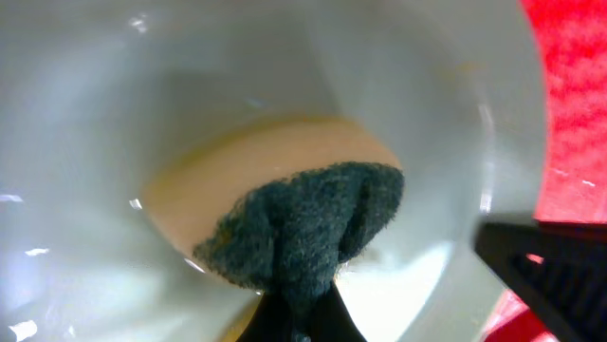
How wide is the sponge @ x=272, y=205, for grasping purposes?
=> 5.0 cm
Could you estimate how far the sponge @ x=272, y=205 is from the camera?
=> 7.7 cm
